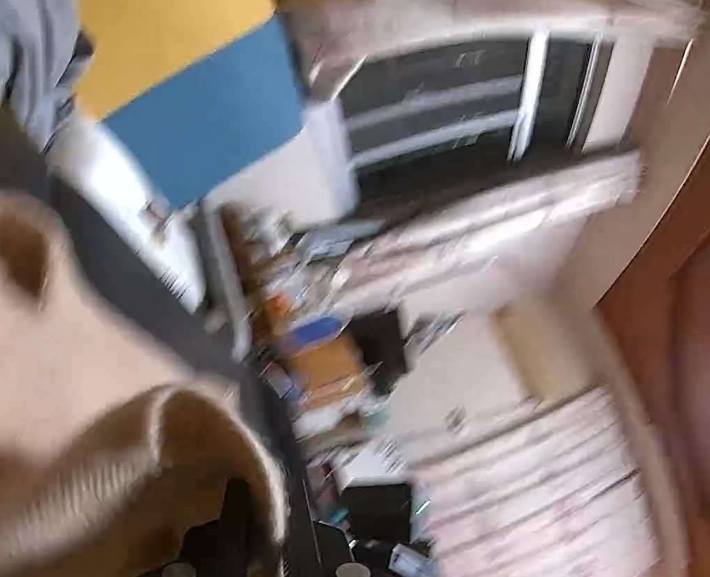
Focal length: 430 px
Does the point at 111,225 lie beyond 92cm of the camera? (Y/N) N.
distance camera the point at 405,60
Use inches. About 58.4in.
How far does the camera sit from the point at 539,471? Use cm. About 299.0cm.
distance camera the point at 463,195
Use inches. About 76.7in.
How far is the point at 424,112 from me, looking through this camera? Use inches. About 66.0in.
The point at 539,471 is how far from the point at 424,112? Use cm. About 273.3cm.
